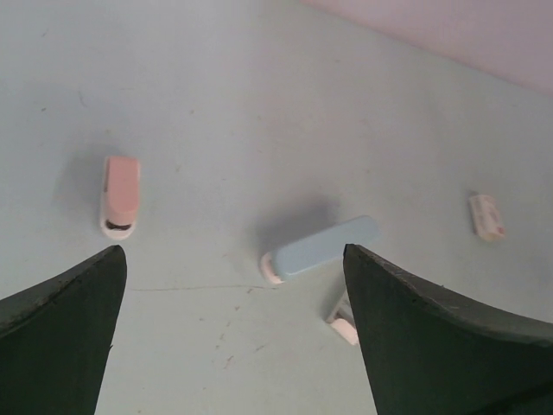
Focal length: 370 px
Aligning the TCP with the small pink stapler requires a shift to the left.
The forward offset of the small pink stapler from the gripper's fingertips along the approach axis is 3.9in.
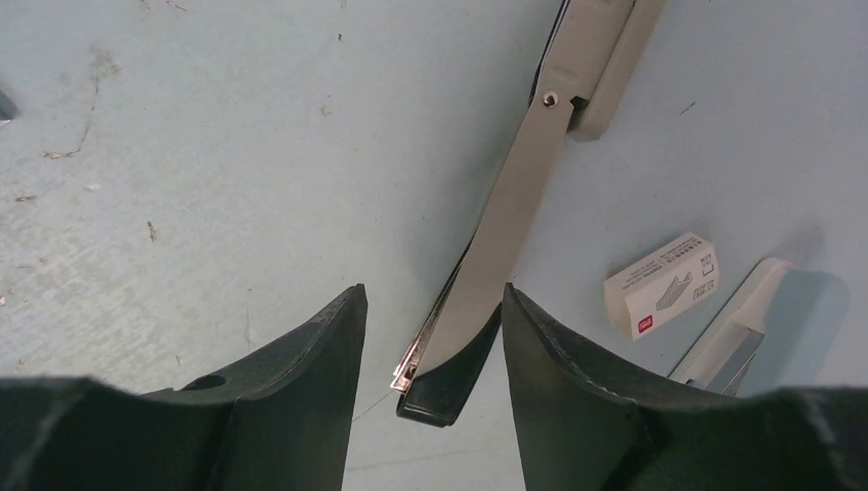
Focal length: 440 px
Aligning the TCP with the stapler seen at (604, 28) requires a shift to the right.
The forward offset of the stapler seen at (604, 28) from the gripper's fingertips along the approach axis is 3.2in.
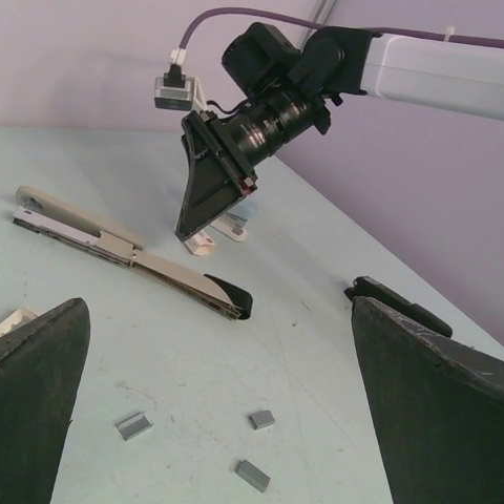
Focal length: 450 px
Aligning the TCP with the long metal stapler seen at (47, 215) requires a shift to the left.
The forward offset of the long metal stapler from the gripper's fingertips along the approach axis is 10.9in.
